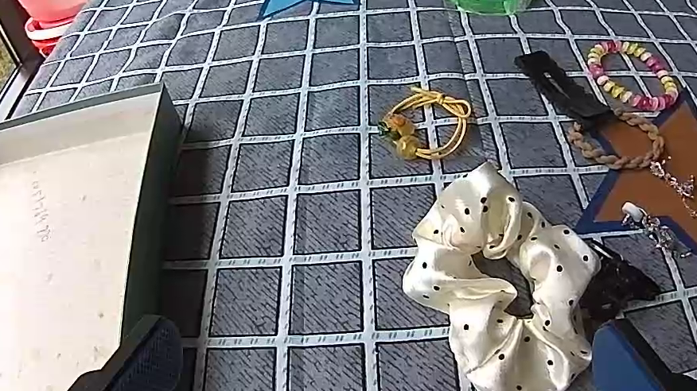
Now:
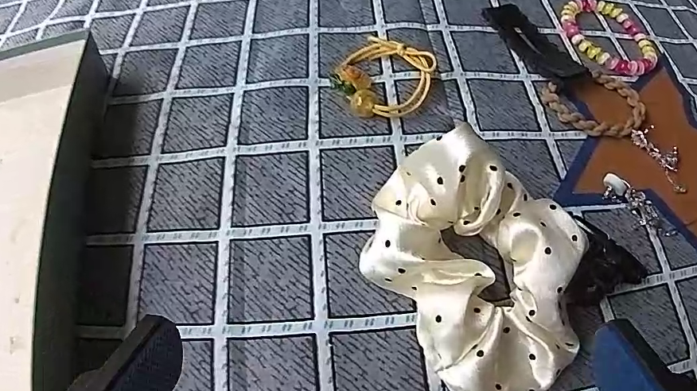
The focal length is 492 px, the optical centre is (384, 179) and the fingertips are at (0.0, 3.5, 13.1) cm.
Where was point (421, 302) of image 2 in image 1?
[453, 315]
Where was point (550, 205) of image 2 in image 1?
[564, 230]
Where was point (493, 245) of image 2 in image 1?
[518, 266]
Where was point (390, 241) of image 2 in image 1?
[426, 263]
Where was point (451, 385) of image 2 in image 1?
[478, 386]
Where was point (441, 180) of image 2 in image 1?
[468, 211]
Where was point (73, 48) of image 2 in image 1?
[150, 100]
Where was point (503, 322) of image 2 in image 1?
[523, 331]
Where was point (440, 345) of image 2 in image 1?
[468, 350]
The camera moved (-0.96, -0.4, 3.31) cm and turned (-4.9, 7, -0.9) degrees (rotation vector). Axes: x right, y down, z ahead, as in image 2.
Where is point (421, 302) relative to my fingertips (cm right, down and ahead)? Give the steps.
In image 1: (453, 315)
Lens distortion: too large to triangulate
Depth ≈ 16.5 cm
Right of the camera = (x − centre x) × depth ÷ focal length = (421 − 384) × 16.5 ÷ 492 = 1.2 cm
Down from the camera = (y − centre y) × depth ÷ focal length = (302 − 179) × 16.5 ÷ 492 = 4.1 cm
From the fingertips = (right, down, depth) − fingertips = (1.2, 4.1, 16.5) − (0.0, 3.5, 13.1) = (1.2, 0.6, 3.4) cm
Between the fingers? no
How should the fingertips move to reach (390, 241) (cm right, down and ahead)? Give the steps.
In image 1: (426, 263)
Lens distortion: small
Corrected for the turn = (426, 263) rotated by (4.9, -7, 0.9) degrees = (365, 220)
Shift in x = 365 − 390 = -25 px
Pixels from centre = 365 − 384 = -19 px
Depth = (focal length × move right − pixels from centre × move ahead) ÷ shift = (492 × (-0.96) − (-19) × 3.31) ÷ (-25) = (-472.32 − (-62.89)) ÷ (-25) = -409.43 ÷ (-25) = 16.4 cm
Right of the camera = (x − centre x) × depth ÷ focal length = (390 − 384) × 16.4 ÷ 492 = 0.2 cm
Down from the camera = (y − centre y) × depth ÷ focal length = (241 − 179) × 16.4 ÷ 492 = 2.1 cm
From the fingertips = (right, down, depth) − fingertips = (0.2, 2.1, 16.4) − (0.0, 3.5, 13.1) = (0.2, -1.4, 3.3) cm
Between the fingers? no
